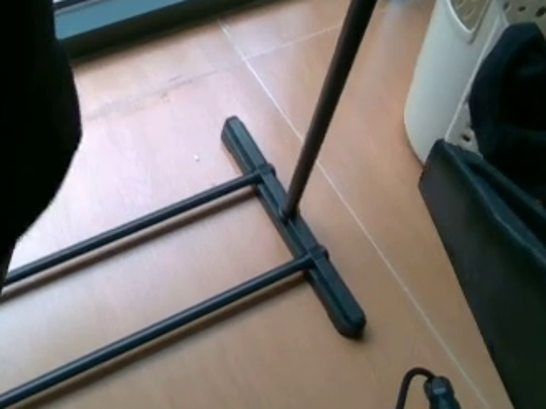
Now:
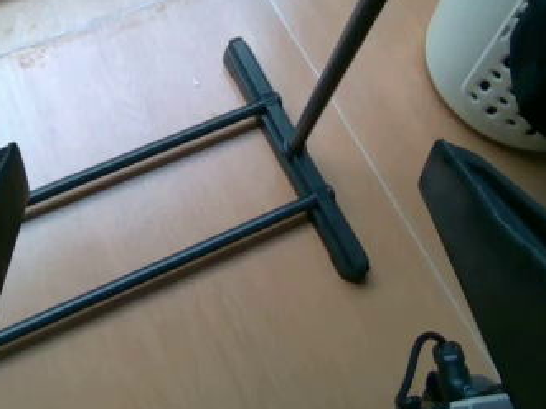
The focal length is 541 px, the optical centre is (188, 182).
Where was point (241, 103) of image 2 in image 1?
[238, 174]
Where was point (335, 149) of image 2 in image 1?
[327, 212]
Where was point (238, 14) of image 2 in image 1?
[233, 97]
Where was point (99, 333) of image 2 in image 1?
[108, 392]
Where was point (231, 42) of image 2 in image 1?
[228, 120]
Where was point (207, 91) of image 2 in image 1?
[207, 165]
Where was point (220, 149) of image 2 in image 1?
[220, 216]
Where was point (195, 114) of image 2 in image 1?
[196, 186]
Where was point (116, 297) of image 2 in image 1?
[124, 357]
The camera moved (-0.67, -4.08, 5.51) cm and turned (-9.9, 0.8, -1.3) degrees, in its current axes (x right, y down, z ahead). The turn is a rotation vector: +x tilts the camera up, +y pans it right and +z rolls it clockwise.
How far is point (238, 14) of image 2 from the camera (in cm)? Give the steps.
Match in image 1: (233, 97)
Lens distortion: small
Corrected for the turn = (233, 97) rotated by (9.9, -0.8, 1.3) degrees = (230, -1)
Parallax in y = -1 - 14 = -15 px
Pixels from centre = -1 - 182 = -183 px
Depth = (focal length × move down - pixels from centre × move ahead) / parallax = (541 × (-4.08) - (-183) × 5.51) / (-15) = (-2207.28 - (-1008.33)) / (-15) = -1198.95 / (-15) = 79.9 cm
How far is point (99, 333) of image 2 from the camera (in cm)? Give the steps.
Match in image 1: (108, 392)
Lens distortion: small
Corrected for the turn = (108, 392) rotated by (9.9, -0.8, 1.3) degrees = (101, 289)
Parallax in y = 289 - 333 = -44 px
Pixels from centre = 289 - 182 = 107 px
Depth = (focal length × move down - pixels from centre × move ahead) / parallax = (541 × (-4.08) - 107 × 5.51) / (-44) = (-2207.28 - 589.57) / (-44) = -2796.85 / (-44) = 63.6 cm
